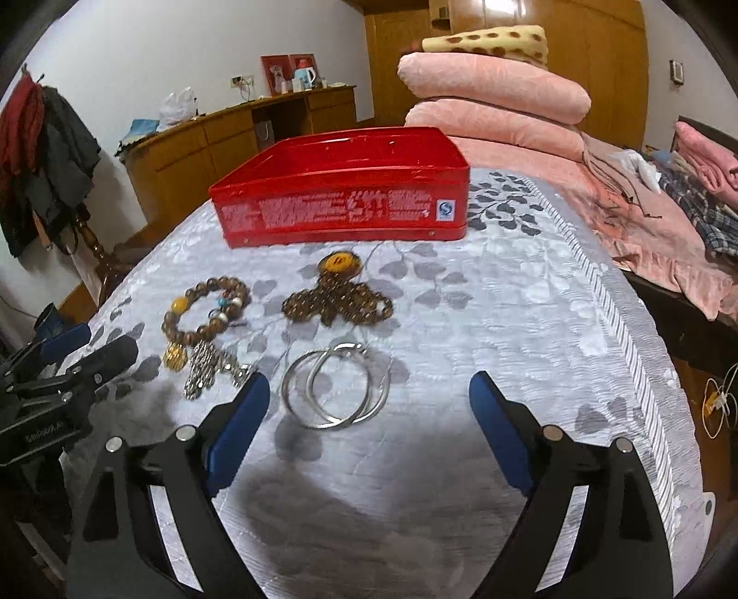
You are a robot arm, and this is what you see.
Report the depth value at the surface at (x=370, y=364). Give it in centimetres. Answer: 15.9 centimetres
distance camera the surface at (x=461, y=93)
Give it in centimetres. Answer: 69.7 centimetres
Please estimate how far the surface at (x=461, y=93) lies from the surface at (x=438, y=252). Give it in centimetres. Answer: 81.9 centimetres
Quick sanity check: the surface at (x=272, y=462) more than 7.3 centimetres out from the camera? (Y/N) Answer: Y
